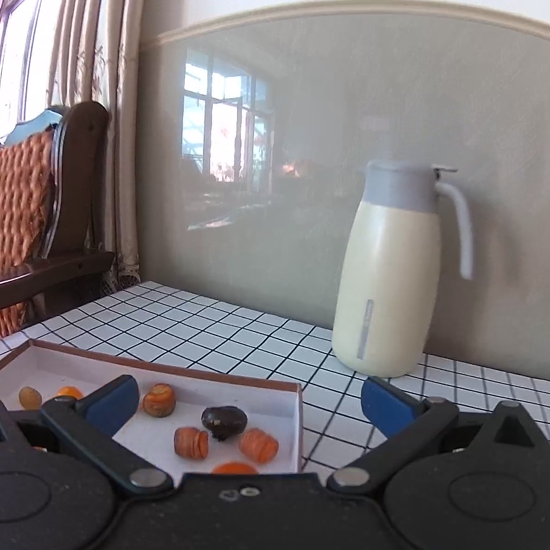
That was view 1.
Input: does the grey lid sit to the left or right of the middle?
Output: right
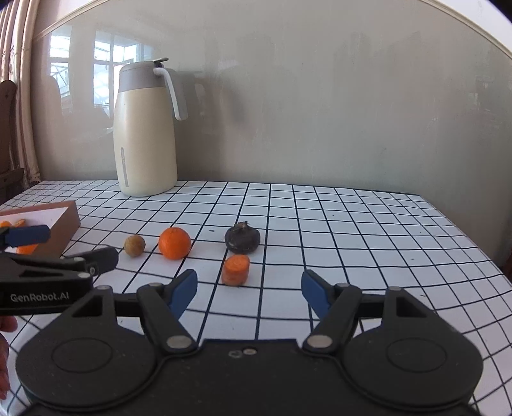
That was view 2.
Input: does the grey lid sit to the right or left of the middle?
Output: left
